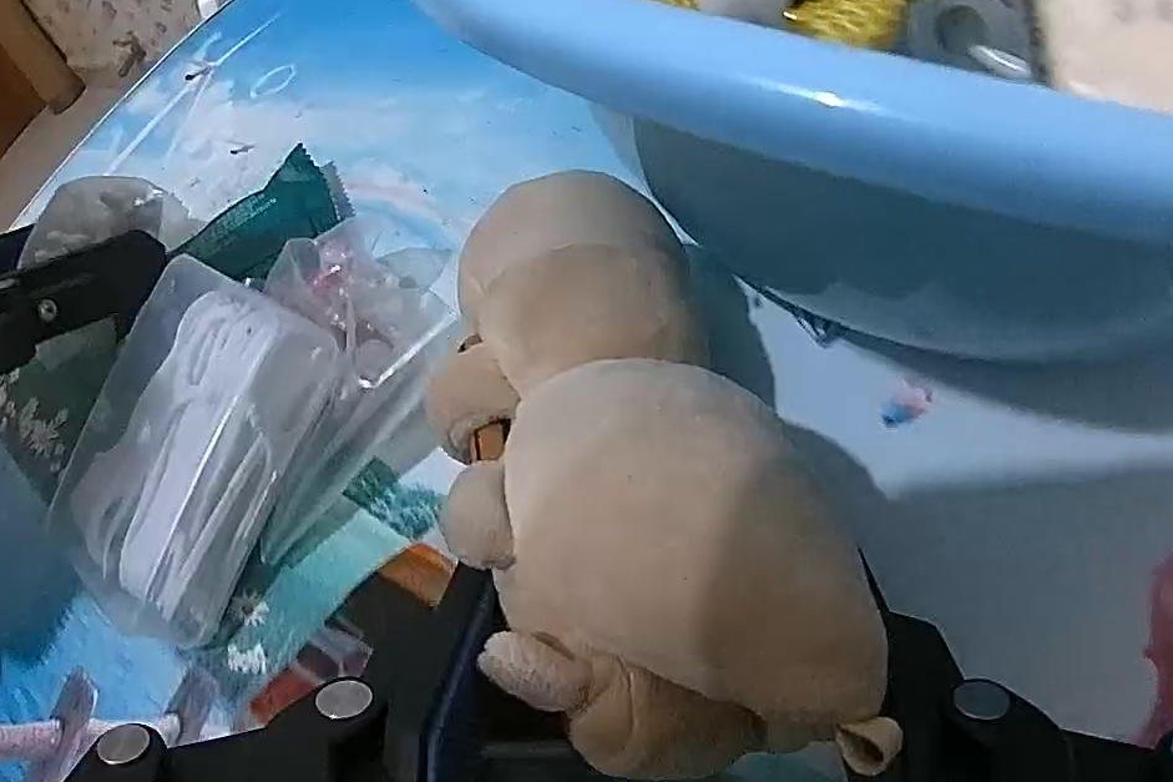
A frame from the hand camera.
Question: Viewed in portrait after a clockwise quarter-turn, does the dark green packet at (47, 398) lie toward the bottom or top?
Answer: top

Question: Drag the dark green packet at (47, 398) horizontally toward the nearest side edge of the frame. Which of its sides is at the back, left or right?
Answer: right

